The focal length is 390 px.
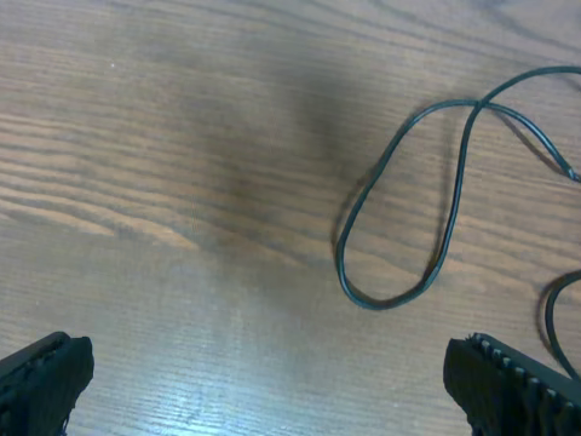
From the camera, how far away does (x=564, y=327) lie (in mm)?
285

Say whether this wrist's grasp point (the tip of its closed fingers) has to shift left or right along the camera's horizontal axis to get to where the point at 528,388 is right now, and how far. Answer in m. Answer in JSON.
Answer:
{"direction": "right", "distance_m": 0.048}

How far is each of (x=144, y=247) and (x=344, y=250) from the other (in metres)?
0.143

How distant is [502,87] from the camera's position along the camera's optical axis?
1.075ft

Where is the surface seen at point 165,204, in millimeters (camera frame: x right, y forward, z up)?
(-92, 284, 10)

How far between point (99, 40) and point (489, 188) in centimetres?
33.3

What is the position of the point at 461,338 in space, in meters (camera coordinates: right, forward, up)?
(0.119, 0.278, -0.084)

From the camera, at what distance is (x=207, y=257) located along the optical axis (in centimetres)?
27.7

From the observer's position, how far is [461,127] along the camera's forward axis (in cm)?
31.9

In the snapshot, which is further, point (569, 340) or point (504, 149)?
point (504, 149)

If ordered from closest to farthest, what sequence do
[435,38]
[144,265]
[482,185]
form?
[144,265], [482,185], [435,38]

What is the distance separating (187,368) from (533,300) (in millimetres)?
248

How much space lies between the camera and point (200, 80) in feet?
1.022

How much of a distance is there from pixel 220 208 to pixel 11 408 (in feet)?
0.744

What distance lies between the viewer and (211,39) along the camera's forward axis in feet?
1.056

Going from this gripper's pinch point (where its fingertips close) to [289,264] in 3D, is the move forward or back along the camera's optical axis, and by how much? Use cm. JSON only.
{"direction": "forward", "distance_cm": 18.6}

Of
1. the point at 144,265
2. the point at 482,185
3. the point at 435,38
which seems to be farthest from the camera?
the point at 435,38

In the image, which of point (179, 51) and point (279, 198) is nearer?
point (279, 198)

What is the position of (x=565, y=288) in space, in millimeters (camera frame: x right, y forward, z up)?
(199, 292, -51)

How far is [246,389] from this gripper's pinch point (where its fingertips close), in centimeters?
18.3

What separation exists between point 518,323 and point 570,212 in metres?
0.098

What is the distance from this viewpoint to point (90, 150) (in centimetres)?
29.0

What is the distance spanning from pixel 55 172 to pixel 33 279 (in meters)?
0.079

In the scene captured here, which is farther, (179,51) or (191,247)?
(179,51)

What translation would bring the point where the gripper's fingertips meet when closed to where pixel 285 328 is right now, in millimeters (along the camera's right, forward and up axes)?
(2, 174, -42)

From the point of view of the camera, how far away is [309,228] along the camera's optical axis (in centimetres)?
28.8

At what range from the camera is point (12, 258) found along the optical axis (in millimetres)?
266
